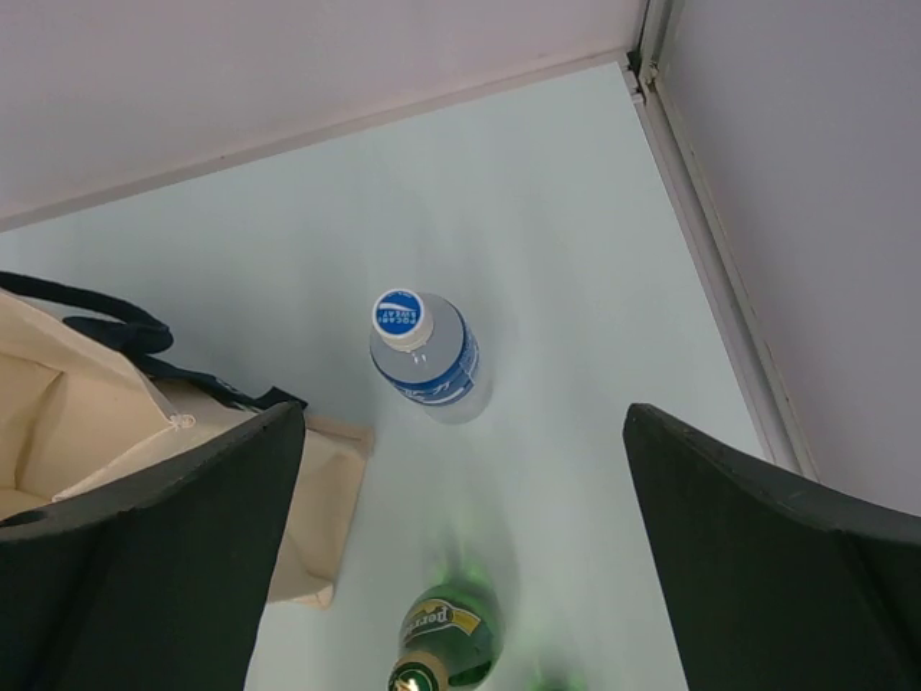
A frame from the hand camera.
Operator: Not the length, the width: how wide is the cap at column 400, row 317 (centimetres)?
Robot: 2.8 centimetres
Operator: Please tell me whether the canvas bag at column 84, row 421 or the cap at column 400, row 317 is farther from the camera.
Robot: the canvas bag
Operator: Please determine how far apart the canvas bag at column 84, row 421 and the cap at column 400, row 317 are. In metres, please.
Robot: 0.406 metres
